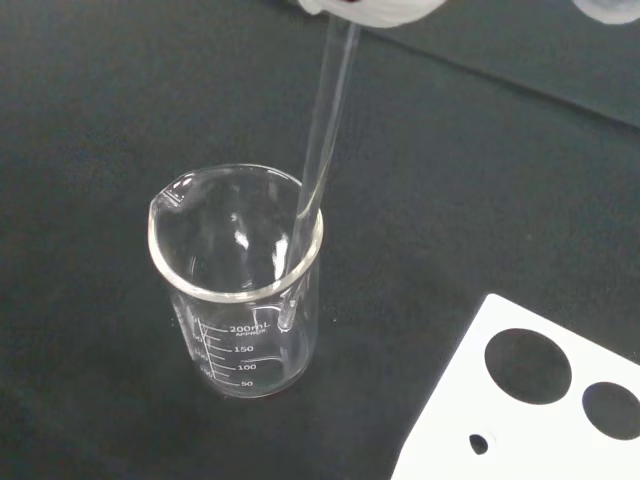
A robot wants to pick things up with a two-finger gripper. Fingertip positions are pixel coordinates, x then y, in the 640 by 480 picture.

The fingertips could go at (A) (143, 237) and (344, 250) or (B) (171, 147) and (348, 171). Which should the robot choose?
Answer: A

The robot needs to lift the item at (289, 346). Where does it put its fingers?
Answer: [[144, 227], [345, 235]]

